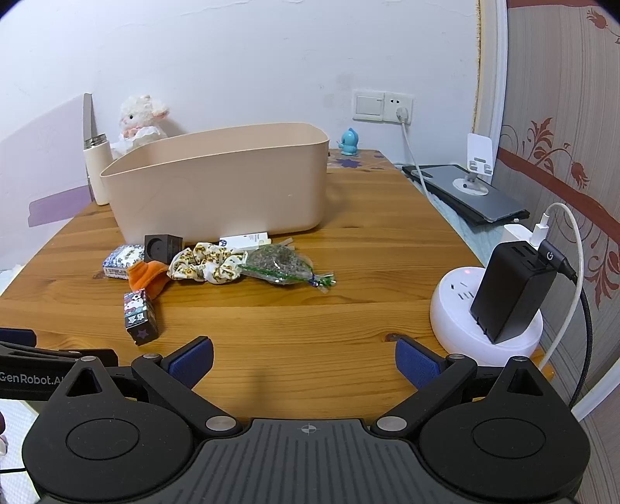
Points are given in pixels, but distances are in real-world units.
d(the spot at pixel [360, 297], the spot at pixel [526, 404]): 21.8 cm
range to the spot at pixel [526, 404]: 5.3 cm
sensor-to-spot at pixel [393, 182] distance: 52.5 cm
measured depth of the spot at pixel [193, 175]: 27.6 cm
